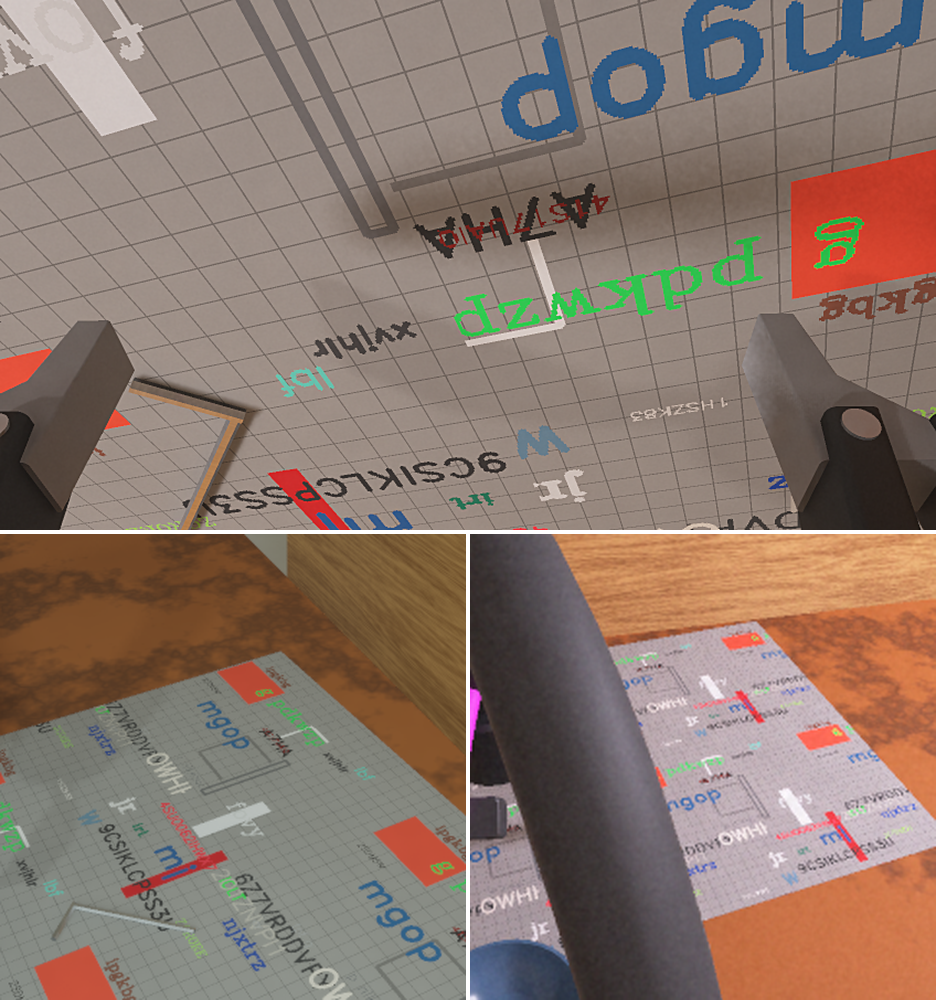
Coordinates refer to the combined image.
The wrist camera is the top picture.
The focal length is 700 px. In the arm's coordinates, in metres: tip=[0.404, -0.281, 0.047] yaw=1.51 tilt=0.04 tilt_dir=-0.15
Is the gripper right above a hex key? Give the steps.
Hex key: pixel (220, 446)
Spot straight below the gripper: (440, 227)
Gap right in the image: about -0.061 m
Gap up in the image: about -0.071 m
Image right, in the arm's axes = (cos(yaw), sin(yaw)) = (cos(1.51), sin(1.51)) = (0.061, 0.998)
Image up, in the arm's axes = (-sin(yaw), cos(yaw)) = (-0.998, 0.061)
Move = gap right * image right + gap up * image up = -0.061 * (0.061, 0.998) + (-0.071) * (-0.998, 0.061) = (0.067, -0.065) m
Goal = tip + move = (0.404, -0.281) + (0.067, -0.065) = (0.471, -0.346) m
Distance to move = sqrt(0.067^2 + (-0.065)^2) = 0.093 m
Lined up (within 0.02 m)? 0.093 >= 0.02, so no
